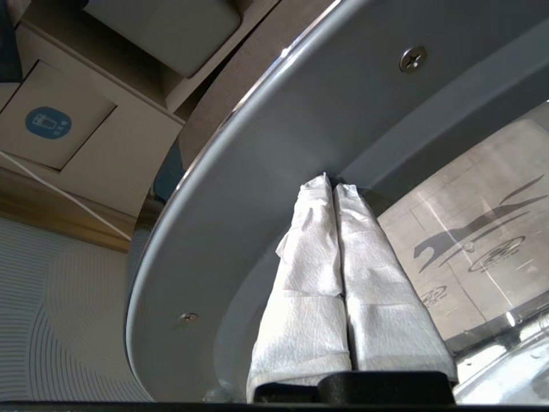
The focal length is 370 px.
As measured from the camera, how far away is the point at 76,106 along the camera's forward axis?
899 millimetres

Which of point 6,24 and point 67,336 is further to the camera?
point 67,336

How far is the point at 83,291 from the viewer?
1.040m

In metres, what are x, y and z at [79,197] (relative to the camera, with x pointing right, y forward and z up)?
(-0.559, 1.097, 0.025)

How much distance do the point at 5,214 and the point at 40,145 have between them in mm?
230

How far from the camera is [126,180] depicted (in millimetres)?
1086

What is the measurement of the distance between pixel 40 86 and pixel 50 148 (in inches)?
6.79

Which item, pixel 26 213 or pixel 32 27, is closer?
pixel 32 27

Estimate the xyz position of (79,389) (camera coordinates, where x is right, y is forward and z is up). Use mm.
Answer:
(-450, 875, -425)

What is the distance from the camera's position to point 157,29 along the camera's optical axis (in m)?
0.840

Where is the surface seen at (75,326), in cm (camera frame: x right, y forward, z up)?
(-50.6, 96.6, -30.7)

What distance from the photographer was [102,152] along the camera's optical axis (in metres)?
1.004

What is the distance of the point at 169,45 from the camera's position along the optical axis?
87.3cm

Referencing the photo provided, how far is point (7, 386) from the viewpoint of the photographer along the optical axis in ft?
2.632

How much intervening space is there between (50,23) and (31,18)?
0.040 metres

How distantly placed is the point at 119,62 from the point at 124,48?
74 mm

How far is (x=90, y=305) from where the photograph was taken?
1.024m

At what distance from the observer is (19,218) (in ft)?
3.410

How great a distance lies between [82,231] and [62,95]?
0.432 meters

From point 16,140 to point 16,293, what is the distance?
0.371m
